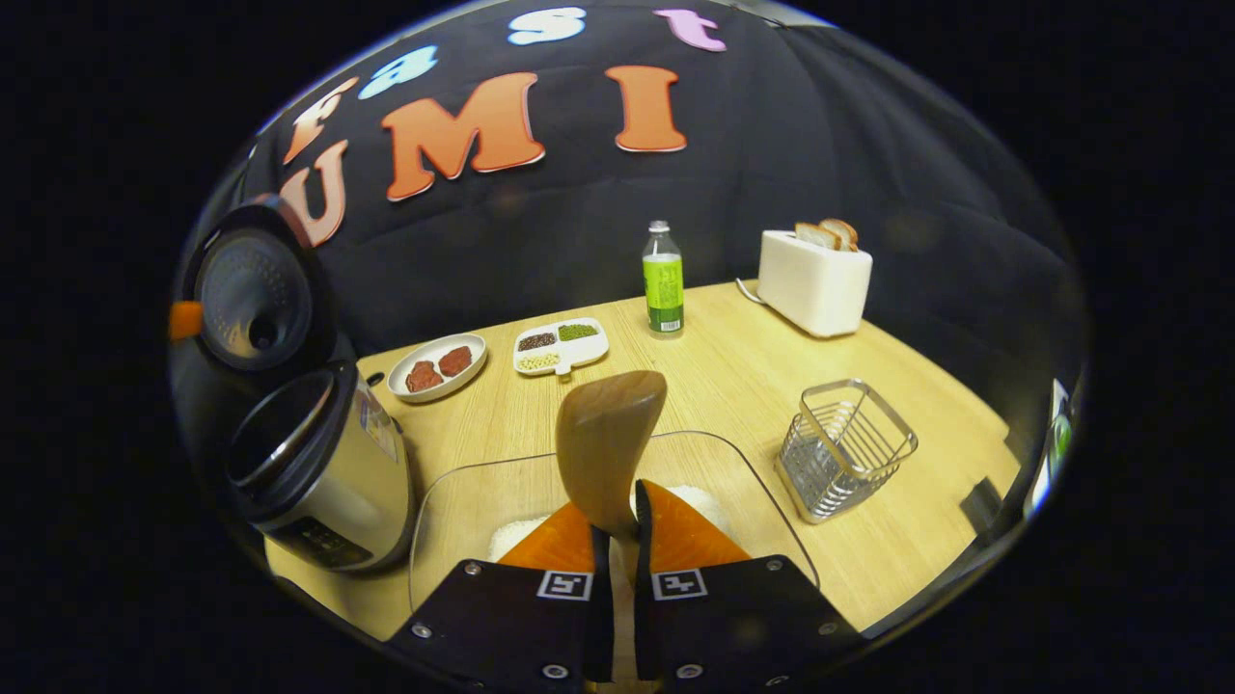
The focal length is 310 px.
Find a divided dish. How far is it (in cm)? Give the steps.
Location: (561, 347)
Edge pixels: (513, 359), (607, 338)
Apparent size = √((607 − 513)² + (359 − 338)²) = 96 px
True size ≈ 16.0 cm
Depth = focal length × true size ÷ apparent size = 310 × 16.0 ÷ 96 = 51.7 cm
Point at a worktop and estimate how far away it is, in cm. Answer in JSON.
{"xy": [733, 366], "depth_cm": 40.9}
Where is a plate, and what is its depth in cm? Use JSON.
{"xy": [436, 366], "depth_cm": 51.7}
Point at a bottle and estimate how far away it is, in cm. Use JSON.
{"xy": [663, 280], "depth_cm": 44.2}
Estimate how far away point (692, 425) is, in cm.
32.3
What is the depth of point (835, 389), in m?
0.214
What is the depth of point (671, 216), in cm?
62.0
